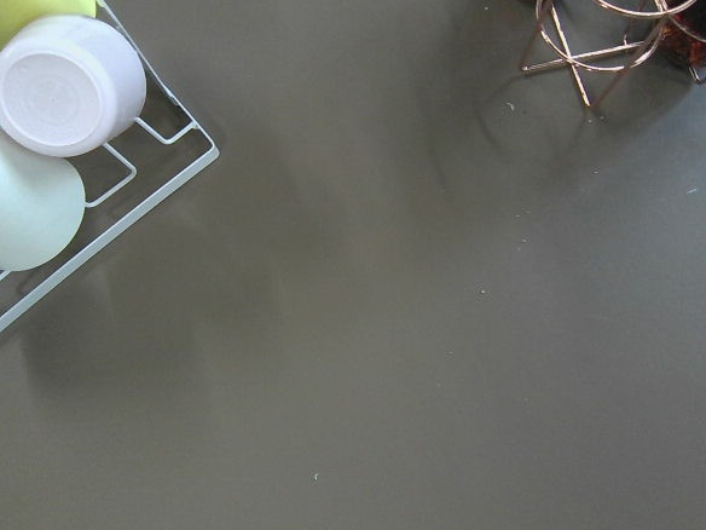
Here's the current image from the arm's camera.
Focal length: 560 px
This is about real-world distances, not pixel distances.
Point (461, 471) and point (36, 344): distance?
~12.2 in
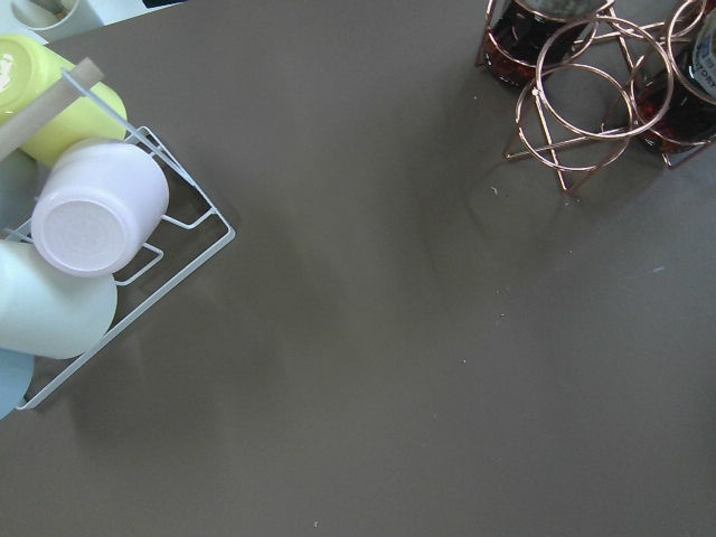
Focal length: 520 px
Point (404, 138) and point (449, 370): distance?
~8.0 in
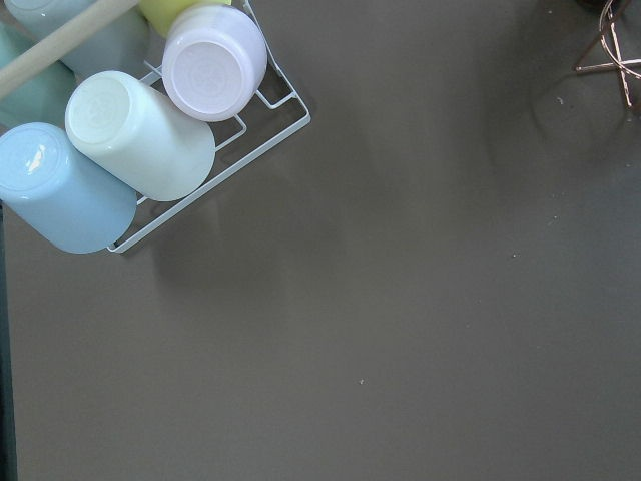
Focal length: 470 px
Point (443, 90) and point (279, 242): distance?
~8.1 in
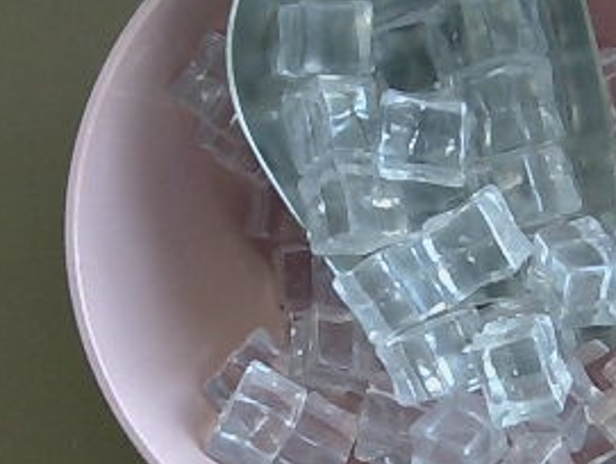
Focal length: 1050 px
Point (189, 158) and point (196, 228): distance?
~0.9 in
